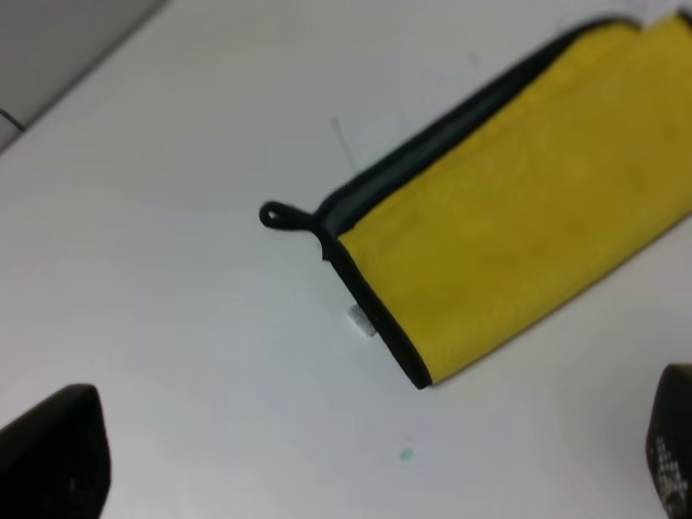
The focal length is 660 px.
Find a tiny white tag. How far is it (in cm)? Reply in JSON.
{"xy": [359, 320], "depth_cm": 45.2}
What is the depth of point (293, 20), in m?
0.541
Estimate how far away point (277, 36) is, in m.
0.539
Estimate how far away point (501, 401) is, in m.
0.420
